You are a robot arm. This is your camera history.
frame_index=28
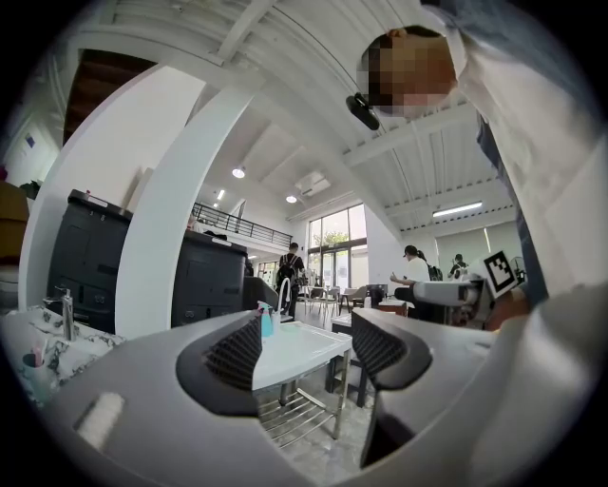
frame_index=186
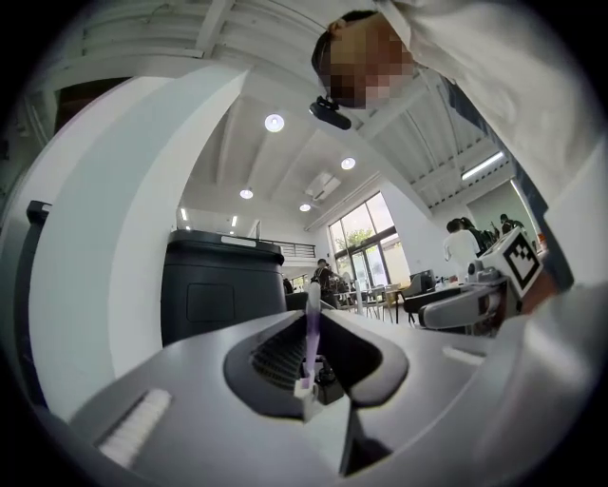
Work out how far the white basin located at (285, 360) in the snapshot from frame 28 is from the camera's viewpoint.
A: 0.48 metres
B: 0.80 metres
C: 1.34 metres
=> A
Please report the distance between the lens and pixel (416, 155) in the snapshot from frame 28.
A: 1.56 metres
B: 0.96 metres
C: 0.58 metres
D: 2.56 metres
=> A
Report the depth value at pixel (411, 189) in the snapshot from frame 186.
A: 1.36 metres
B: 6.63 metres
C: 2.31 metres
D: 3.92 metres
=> C
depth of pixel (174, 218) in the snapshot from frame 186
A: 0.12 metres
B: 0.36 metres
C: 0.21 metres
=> B
